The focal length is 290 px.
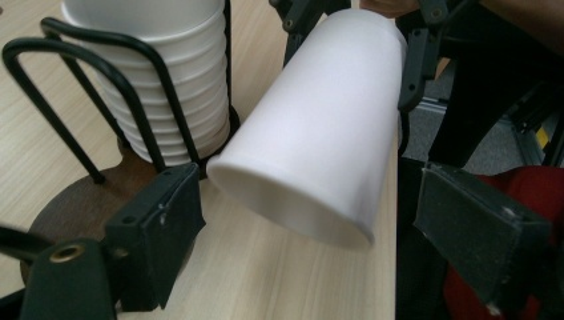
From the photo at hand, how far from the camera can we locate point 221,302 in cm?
19.3

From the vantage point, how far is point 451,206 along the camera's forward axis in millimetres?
81

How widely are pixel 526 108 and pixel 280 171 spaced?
65.46 inches

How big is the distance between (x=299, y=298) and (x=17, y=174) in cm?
24.3

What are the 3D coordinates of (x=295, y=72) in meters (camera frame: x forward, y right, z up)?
(0.133, 0.006, 0.040)

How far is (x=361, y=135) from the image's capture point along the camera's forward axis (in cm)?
11.8

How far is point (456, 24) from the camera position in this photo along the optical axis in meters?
0.348

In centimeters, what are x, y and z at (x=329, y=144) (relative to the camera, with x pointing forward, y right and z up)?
(11.0, 1.8, 0.6)

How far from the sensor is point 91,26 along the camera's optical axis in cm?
14.4

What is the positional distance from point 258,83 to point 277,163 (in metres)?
0.243

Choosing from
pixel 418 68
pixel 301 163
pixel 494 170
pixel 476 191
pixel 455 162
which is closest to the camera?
pixel 476 191

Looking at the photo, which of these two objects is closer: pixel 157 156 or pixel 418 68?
pixel 418 68

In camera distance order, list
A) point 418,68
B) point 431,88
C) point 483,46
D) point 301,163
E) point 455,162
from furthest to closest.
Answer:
point 431,88
point 455,162
point 483,46
point 418,68
point 301,163

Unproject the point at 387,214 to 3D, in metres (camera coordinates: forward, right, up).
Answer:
(0.248, 0.090, -0.046)

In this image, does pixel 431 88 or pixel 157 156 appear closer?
pixel 157 156

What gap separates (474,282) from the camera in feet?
0.241

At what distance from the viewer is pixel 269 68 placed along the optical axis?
0.345 metres

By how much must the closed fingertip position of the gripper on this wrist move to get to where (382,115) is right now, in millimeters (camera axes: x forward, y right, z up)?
(17, 36, 28)

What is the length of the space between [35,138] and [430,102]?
5.054 feet

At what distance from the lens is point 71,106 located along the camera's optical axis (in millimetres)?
279

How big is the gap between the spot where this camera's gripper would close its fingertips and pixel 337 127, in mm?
24

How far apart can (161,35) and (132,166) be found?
0.124 m

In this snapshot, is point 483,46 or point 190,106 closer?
point 190,106

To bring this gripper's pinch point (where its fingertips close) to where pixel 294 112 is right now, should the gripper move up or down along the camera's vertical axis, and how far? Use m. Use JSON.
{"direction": "up", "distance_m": 0.026}

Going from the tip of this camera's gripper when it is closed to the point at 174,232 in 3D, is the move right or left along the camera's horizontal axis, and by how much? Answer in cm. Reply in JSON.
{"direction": "left", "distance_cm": 4.0}

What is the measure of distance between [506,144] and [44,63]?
160.6 centimetres

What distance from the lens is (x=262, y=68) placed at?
1.127 feet
